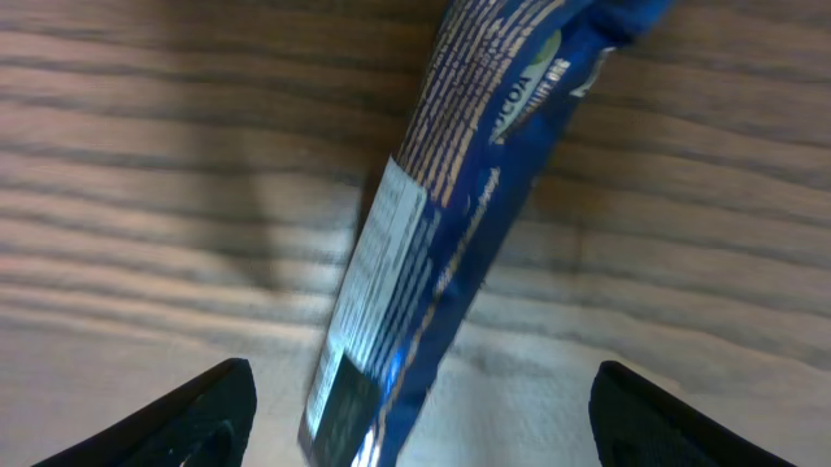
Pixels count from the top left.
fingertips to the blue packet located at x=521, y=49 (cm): 7.1
